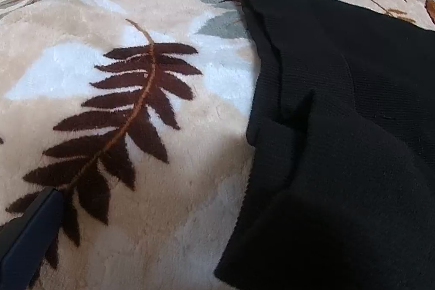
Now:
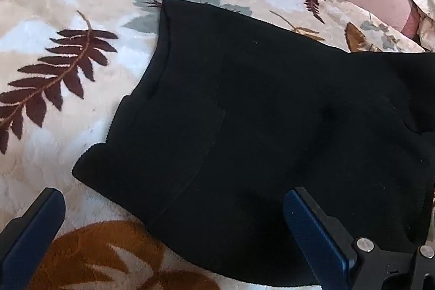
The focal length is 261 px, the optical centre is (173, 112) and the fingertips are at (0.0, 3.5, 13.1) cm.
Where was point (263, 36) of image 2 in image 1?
[367, 27]
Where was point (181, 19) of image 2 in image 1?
[274, 14]
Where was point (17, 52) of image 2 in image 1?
[48, 98]
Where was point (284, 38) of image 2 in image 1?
[384, 25]
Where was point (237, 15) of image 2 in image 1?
[329, 1]
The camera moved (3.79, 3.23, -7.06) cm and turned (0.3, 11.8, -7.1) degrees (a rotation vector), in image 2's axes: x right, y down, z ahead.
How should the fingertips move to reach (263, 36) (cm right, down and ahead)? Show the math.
Same point in image 1: (367, 27)
Lens distortion: too large to triangulate
Depth ≈ 25.6 cm
Right of the camera ≈ 9.5 cm
Down from the camera ≈ -8.0 cm
From the fingertips = (right, down, depth) - fingertips = (9.5, -8.0, 25.6) - (0.0, 3.5, 13.1) = (9.5, -11.5, 12.5) cm
Between the fingers? no
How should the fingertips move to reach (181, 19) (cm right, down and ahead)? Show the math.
Same point in image 1: (274, 14)
Lens distortion: too large to triangulate
Depth ≈ 25.3 cm
Right of the camera ≈ 0.8 cm
Down from the camera ≈ -9.5 cm
From the fingertips = (right, down, depth) - fingertips = (0.8, -9.5, 25.3) - (0.0, 3.5, 13.1) = (0.8, -13.0, 12.2) cm
Between the fingers? no
